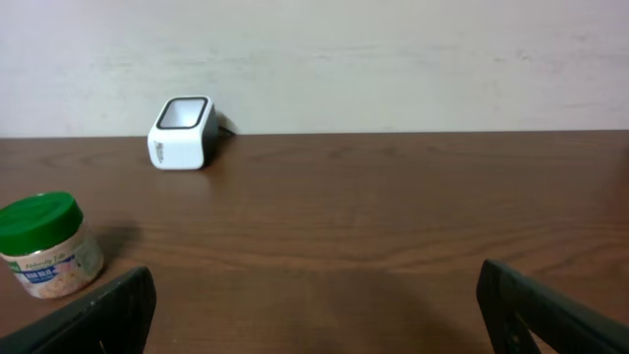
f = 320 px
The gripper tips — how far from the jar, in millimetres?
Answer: 295 mm
